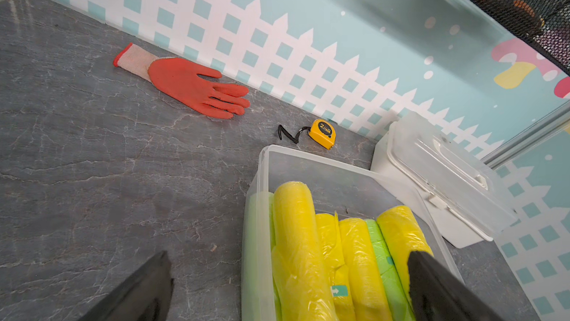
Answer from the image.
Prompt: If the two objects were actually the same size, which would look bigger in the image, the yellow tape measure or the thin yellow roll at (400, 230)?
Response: the thin yellow roll

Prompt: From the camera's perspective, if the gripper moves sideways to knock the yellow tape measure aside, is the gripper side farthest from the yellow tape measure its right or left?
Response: left

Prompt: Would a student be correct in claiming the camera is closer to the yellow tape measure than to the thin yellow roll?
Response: no

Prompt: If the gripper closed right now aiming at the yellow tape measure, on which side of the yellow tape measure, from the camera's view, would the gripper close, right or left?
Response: left

